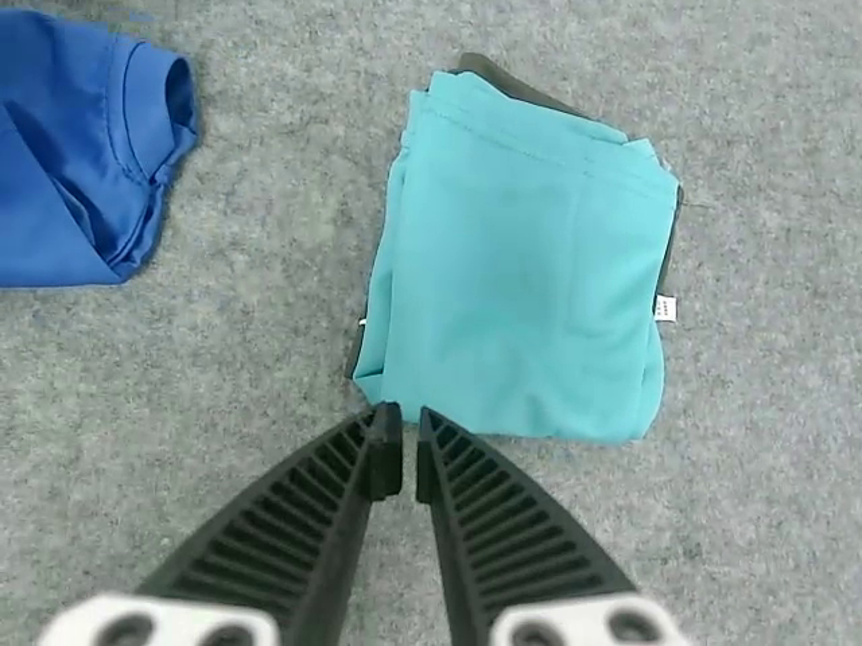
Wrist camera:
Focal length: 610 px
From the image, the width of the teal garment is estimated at 140 millimetres.
